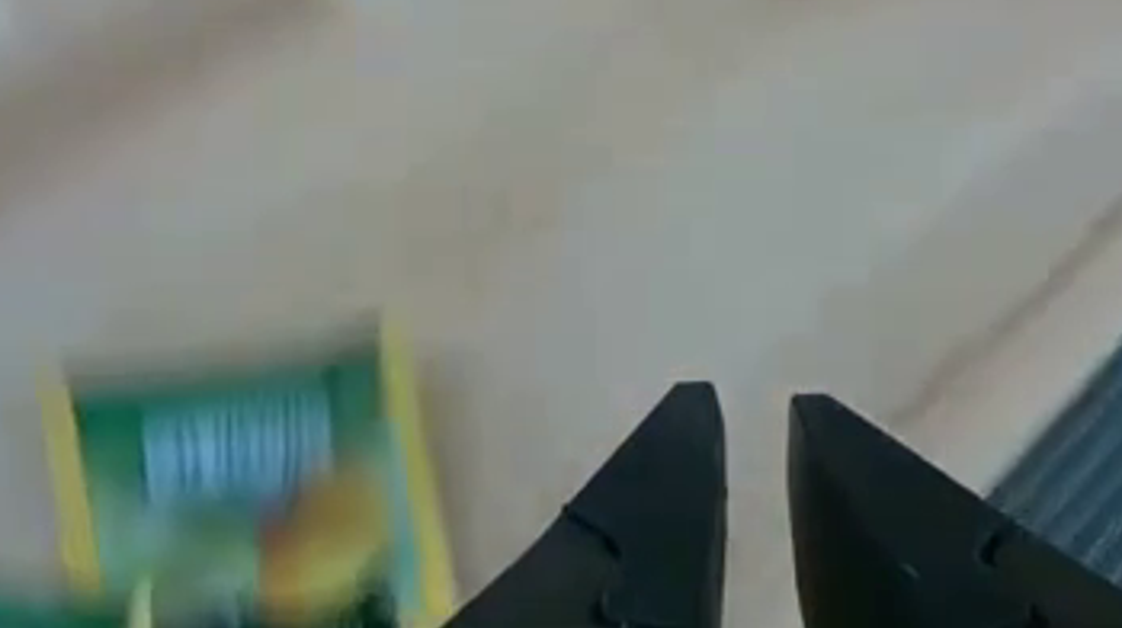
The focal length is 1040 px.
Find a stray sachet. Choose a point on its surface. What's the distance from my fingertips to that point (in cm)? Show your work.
Where the fingertips would meet: pixel (769, 434), depth ~ 11.0 cm
Stray sachet: pixel (238, 466), depth ~ 19.6 cm
Ahead = object depth - fingertip depth = 19.6 - 11.0 = 8.6 cm
Right of the fingertips ~ -9.2 cm
Down from the fingertips ~ 2.1 cm
Distance = sqrt(ahead**2 + right**2 + down**2) = sqrt(8.6**2 + (-9.2)**2 + 2.1**2) = 12.8 cm
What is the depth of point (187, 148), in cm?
20.9
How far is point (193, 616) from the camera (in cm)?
18.9
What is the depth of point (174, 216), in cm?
20.6
